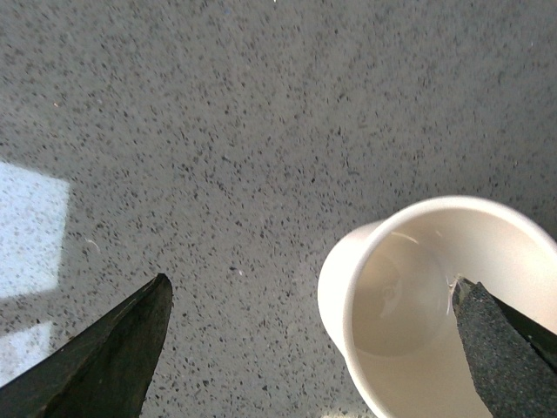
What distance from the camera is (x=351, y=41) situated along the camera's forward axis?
227 millimetres

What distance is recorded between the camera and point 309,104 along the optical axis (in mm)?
219

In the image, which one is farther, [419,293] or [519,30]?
[519,30]

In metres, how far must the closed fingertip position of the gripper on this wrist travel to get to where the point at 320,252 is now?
0.11

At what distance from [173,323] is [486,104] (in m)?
0.24

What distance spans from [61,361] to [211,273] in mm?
139

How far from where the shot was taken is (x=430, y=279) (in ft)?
0.68

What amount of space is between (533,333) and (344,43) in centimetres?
20.4

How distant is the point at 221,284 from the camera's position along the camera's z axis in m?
0.20

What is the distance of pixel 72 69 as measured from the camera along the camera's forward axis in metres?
0.22

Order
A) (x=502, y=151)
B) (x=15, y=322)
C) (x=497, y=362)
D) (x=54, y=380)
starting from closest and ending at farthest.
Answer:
(x=54, y=380)
(x=497, y=362)
(x=15, y=322)
(x=502, y=151)

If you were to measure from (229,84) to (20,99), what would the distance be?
129mm

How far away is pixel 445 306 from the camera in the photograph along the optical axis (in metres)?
0.20

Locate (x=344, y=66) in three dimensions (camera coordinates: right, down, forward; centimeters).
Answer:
(4.3, -9.5, 22.4)

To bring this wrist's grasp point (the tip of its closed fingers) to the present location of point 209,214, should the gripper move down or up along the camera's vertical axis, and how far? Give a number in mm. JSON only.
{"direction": "up", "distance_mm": 21}

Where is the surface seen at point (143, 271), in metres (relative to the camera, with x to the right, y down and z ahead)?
(-0.079, 0.034, 0.203)

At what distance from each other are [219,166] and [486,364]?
16.7cm

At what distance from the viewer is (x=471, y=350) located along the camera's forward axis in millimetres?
92

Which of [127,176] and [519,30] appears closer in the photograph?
[127,176]

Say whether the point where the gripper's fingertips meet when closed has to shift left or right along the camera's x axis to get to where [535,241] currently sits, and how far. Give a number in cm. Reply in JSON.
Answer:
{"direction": "right", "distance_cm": 8.9}

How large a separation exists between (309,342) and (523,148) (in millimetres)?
184

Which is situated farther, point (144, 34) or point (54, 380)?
point (144, 34)

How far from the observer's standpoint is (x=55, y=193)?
0.21 metres

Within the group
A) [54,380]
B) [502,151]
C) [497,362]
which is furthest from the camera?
[502,151]

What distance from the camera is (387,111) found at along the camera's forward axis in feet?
0.72

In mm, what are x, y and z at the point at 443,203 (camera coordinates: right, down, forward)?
(60, -4, 126)

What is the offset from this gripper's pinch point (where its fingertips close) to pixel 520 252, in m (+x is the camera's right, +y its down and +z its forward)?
(0.092, -0.005, 0.041)
